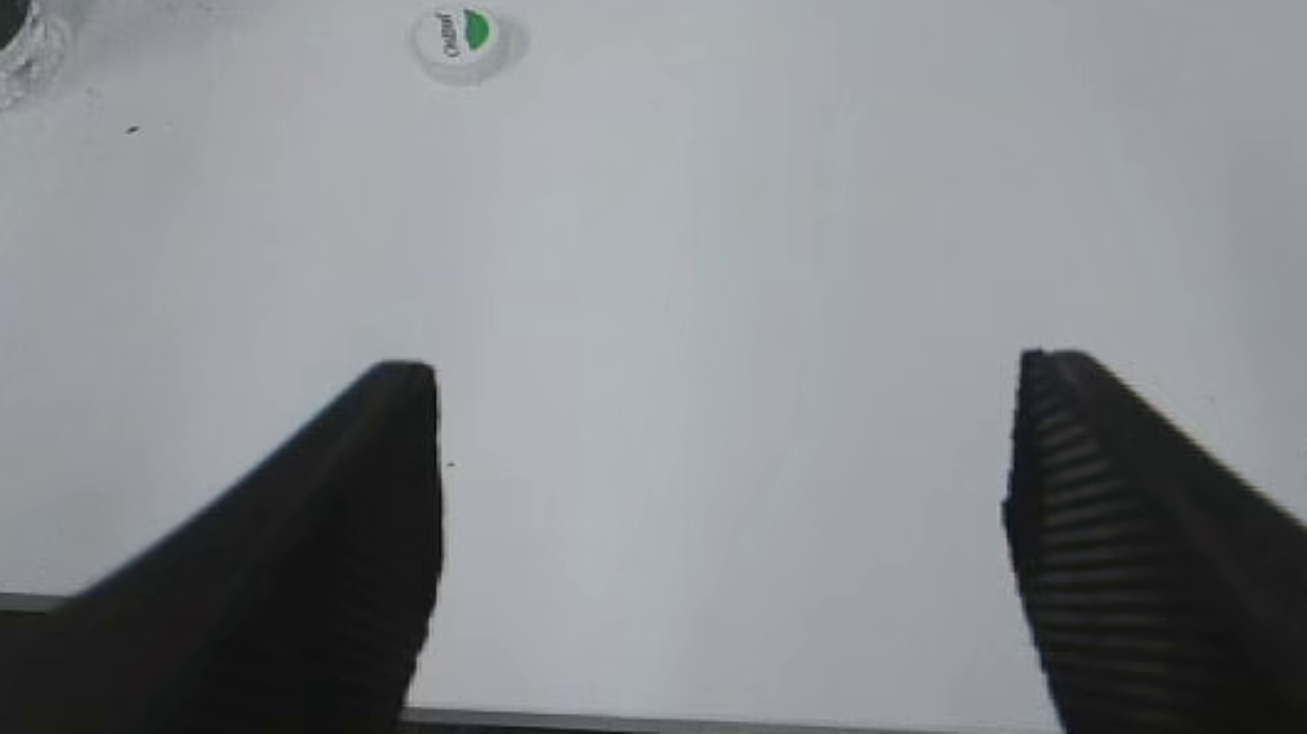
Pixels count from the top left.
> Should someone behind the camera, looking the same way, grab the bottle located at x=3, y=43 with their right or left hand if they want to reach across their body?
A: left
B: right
B
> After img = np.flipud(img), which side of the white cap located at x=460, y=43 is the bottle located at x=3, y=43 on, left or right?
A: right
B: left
B
